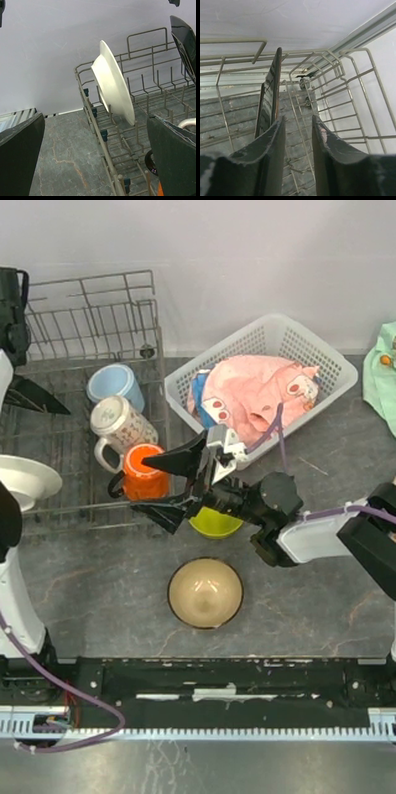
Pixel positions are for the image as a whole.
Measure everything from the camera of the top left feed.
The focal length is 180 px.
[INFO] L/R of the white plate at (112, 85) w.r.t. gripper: Right.
